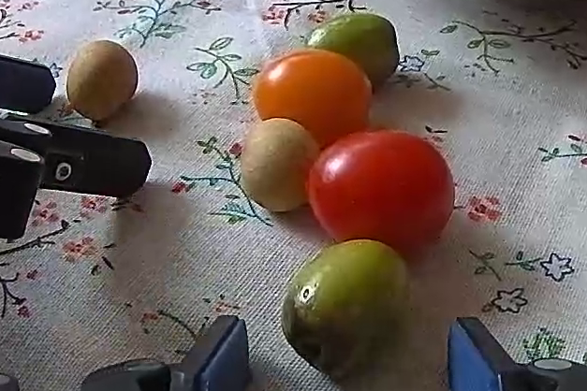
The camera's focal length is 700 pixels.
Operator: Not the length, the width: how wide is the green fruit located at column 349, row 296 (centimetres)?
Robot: Probably around 3.2 cm.
